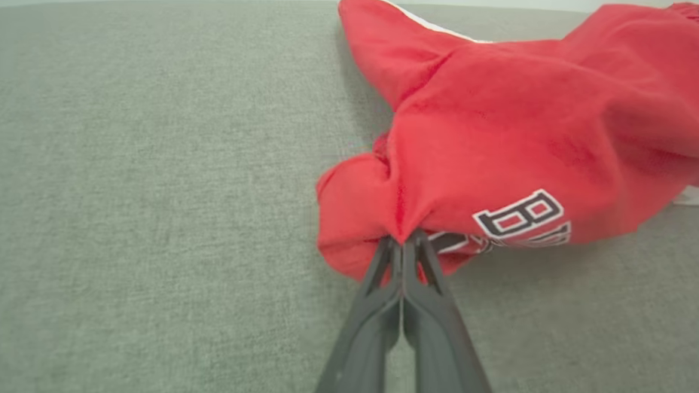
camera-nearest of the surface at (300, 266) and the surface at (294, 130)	surface at (300, 266)
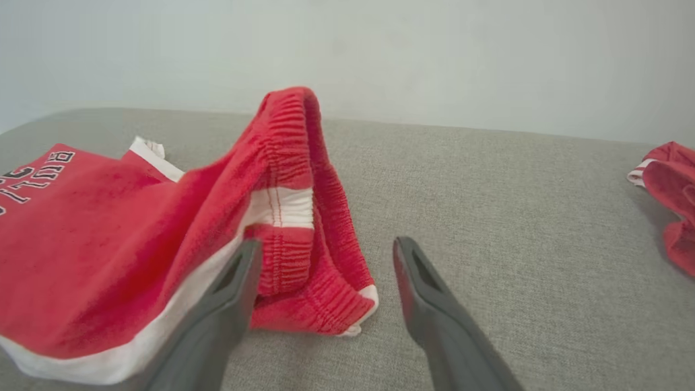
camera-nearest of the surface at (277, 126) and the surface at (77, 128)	surface at (277, 126)
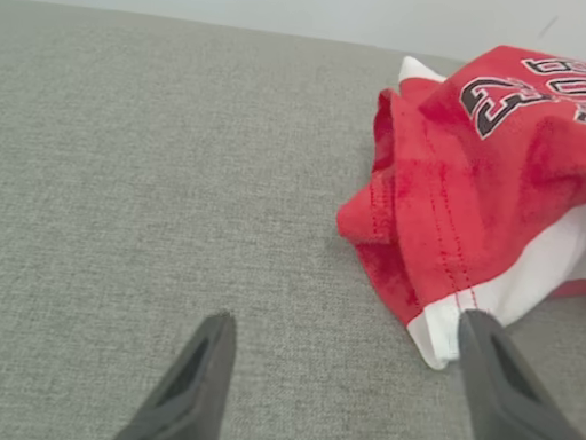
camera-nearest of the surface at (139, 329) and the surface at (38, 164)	surface at (139, 329)
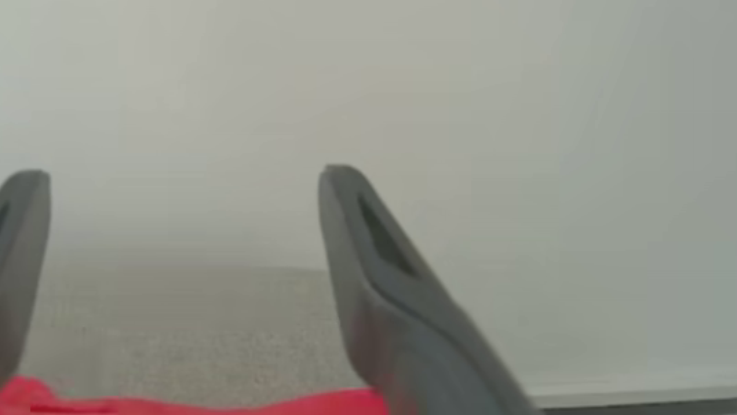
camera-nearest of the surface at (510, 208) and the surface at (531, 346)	surface at (510, 208)
